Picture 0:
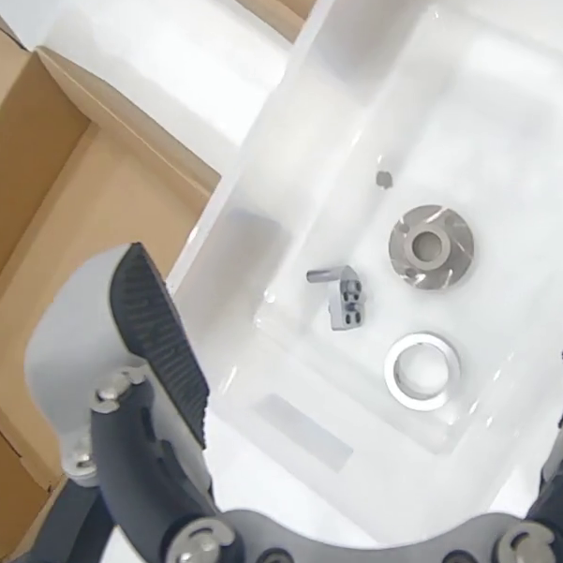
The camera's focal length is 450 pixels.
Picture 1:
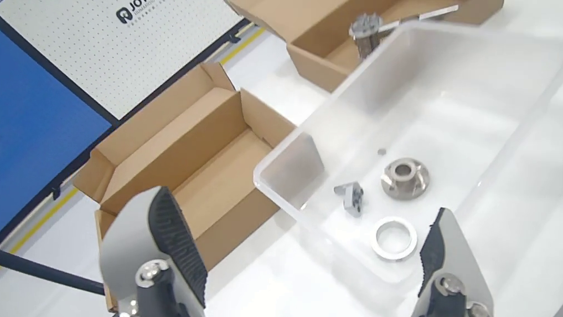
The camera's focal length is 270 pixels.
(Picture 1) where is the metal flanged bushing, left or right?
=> right
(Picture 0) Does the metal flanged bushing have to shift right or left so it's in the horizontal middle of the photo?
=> left
